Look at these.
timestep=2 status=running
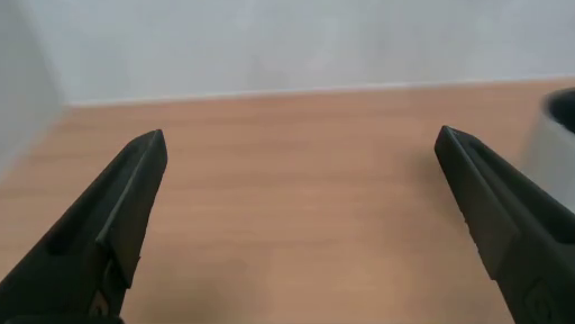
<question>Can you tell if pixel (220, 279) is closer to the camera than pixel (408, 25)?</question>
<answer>yes</answer>
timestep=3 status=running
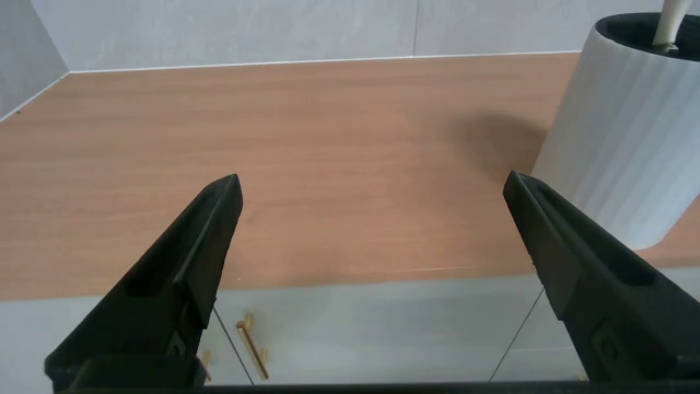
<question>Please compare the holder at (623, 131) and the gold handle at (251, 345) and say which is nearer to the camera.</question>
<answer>Looks like the holder.</answer>
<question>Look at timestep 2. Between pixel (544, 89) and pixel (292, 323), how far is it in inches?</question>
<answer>~30.7 in</answer>
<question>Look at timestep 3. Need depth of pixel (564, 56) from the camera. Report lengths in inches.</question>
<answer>Looks like 31.2 in.</answer>
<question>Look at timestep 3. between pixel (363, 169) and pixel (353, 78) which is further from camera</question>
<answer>Pixel (353, 78) is the more distant one.</answer>
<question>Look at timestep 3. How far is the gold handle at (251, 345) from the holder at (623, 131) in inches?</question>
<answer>17.8 in or so.</answer>
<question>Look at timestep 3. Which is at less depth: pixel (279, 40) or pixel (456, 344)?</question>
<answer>That would be pixel (456, 344).</answer>
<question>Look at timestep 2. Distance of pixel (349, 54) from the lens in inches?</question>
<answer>Its depth is about 32.1 in.</answer>
